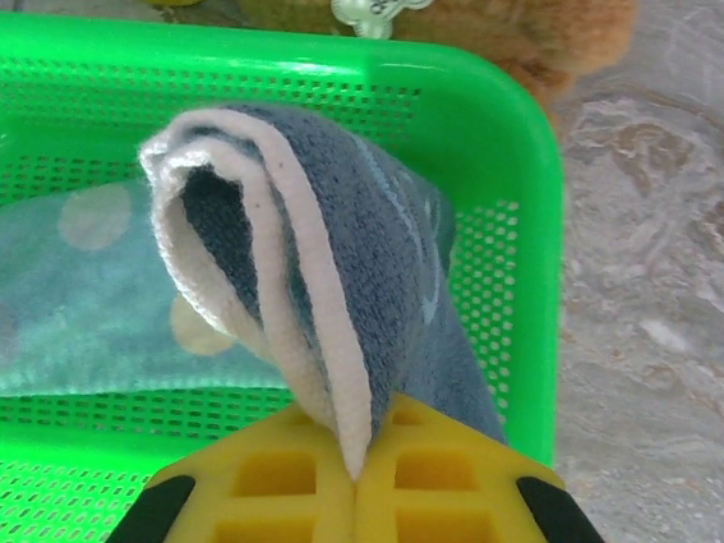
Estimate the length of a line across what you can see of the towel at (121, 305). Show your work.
Actual size ≈ 12.5 cm
Edges: (117, 182), (125, 392)
Size in pixels = √((125 − 117)² + (392 − 182)²) = 210 px
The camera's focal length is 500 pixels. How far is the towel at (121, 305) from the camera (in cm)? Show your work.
Distance = focal length × actual size ÷ size in pixels = 500 × 12.5 ÷ 210 = 29.8 cm
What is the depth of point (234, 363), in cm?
29.4
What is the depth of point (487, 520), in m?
0.057
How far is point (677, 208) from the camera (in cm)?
32.8
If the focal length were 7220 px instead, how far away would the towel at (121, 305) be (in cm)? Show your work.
Distance = focal length × actual size ÷ size in pixels = 7220 × 12.5 ÷ 210 = 429.8 cm
